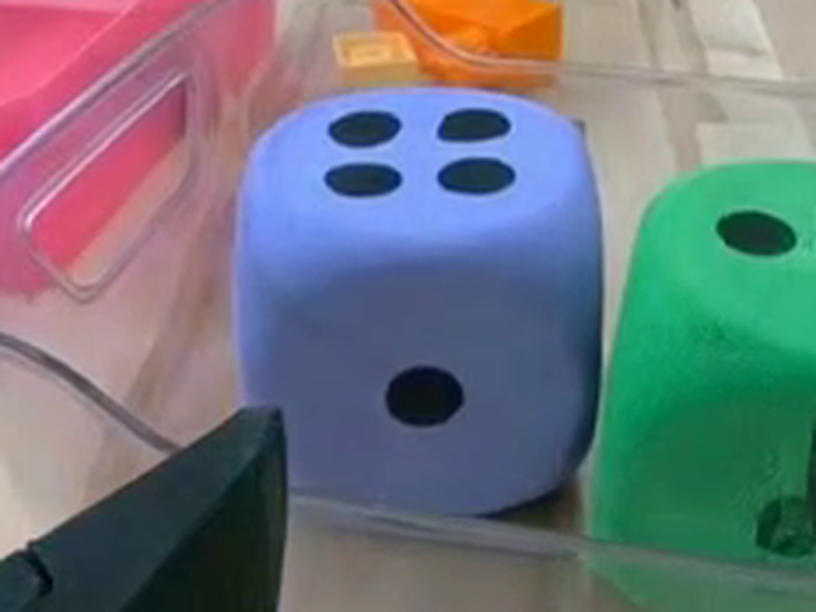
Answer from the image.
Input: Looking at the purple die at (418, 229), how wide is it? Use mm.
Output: The physical width of the purple die at (418, 229) comes out to 78 millimeters.
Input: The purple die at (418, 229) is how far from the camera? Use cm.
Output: From where the picture was taken, the purple die at (418, 229) is about 23.3 centimeters away.
